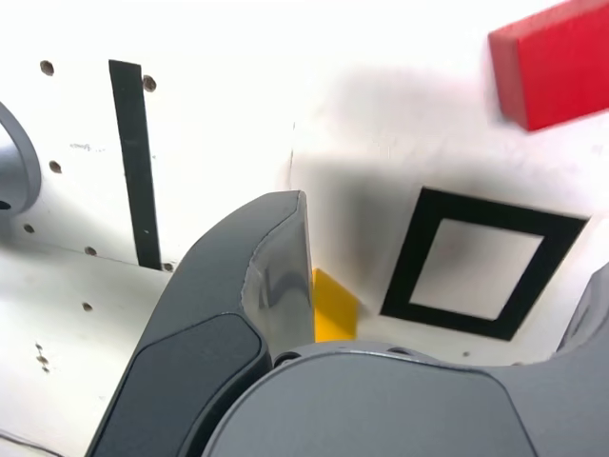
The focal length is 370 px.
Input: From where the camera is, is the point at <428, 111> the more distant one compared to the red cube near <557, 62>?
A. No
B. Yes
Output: B.
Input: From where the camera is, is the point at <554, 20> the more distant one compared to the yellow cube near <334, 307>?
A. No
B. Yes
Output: A.
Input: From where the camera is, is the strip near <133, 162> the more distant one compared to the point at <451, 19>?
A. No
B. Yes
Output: B.
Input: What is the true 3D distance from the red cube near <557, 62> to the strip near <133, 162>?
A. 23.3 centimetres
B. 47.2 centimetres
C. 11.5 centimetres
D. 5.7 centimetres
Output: A.
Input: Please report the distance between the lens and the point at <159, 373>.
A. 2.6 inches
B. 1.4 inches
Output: A.
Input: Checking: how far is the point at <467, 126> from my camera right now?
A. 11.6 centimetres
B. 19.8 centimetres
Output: B.
